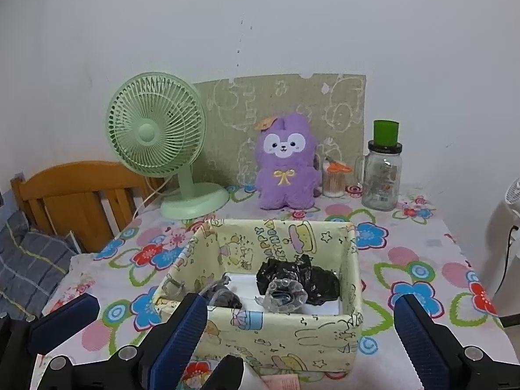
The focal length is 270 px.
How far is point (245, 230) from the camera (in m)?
0.35
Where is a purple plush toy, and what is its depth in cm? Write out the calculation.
Pixel: (288, 178)
Edges: (257, 161), (313, 161)
Span in pixels = 313 - 257 = 56 px
True span ≈ 12.3 cm
Distance from the camera = focal length · true span / span in pixels = 270 · 12.3 / 56 = 59.3 cm
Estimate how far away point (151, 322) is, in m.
0.32
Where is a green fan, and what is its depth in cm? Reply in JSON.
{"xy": [156, 121], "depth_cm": 41.2}
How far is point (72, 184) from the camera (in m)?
0.70
